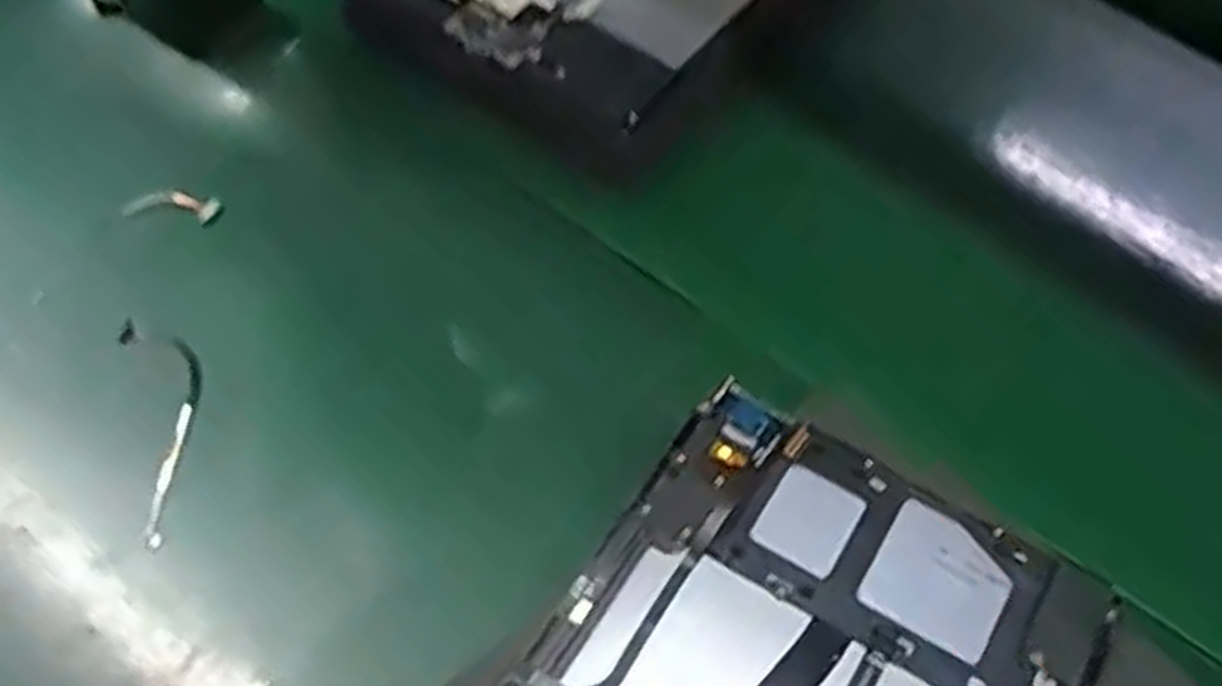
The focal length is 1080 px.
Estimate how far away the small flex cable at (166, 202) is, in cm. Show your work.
Opposite edges: (128, 203), (223, 213)
Real size ≈ 3.7 cm
Size in pixels = √((223 - 128)² + (213 - 203)²) = 96 px
Depth = focal length × real size / size in pixels = 1080 × 3.7 / 96 = 41.6 cm
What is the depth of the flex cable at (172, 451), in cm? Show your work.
Opposite edges: (131, 318), (157, 549)
Real size ≈ 7.9 cm
Size in pixels = √((157 - 131)² + (549 - 318)²) = 232 px
Depth = focal length × real size / size in pixels = 1080 × 7.9 / 232 = 36.8 cm
